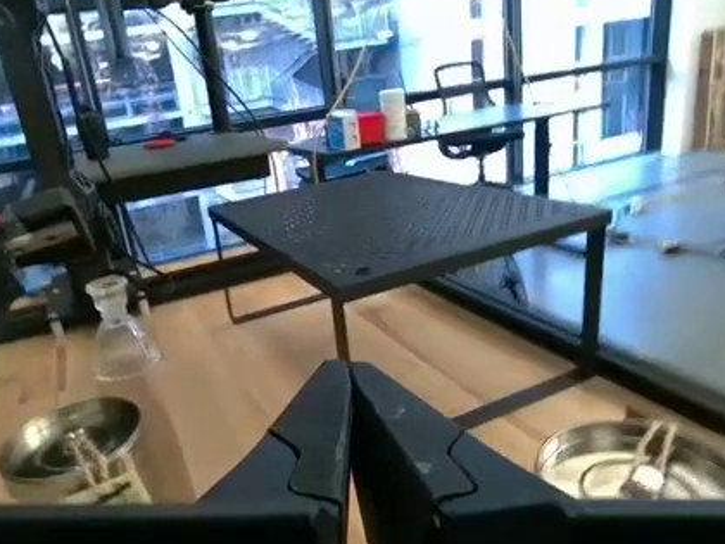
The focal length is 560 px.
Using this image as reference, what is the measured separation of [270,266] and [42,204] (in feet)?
1.562

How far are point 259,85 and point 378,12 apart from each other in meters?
0.916

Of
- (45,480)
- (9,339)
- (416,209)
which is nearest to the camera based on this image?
(45,480)

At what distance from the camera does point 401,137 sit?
254.8cm

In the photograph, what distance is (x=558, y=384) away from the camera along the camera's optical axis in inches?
17.93

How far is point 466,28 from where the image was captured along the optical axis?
3913mm

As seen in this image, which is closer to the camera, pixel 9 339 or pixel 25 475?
pixel 25 475

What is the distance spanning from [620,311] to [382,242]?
221.2 centimetres

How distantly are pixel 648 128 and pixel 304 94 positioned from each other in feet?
9.191

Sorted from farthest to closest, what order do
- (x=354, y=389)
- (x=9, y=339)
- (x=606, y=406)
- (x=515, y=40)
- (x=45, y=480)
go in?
(x=515, y=40) > (x=9, y=339) > (x=606, y=406) > (x=45, y=480) > (x=354, y=389)

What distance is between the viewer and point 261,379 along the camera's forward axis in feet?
1.661

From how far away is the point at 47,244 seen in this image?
328mm

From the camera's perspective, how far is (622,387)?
44.4 centimetres

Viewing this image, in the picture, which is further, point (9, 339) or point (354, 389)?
point (9, 339)

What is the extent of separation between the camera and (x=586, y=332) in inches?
17.88

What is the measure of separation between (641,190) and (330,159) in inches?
96.08

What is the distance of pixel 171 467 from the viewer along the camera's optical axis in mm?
392

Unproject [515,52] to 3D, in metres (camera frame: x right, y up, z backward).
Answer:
(1.052, 1.531, -4.076)

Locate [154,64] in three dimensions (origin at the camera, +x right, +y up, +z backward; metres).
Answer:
(-1.177, 1.170, -3.071)

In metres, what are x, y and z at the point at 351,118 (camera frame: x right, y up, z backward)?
(-0.056, 0.670, -2.471)

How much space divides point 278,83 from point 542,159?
164.9cm

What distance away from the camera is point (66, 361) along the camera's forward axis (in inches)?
22.55

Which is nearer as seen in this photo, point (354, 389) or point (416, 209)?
point (354, 389)
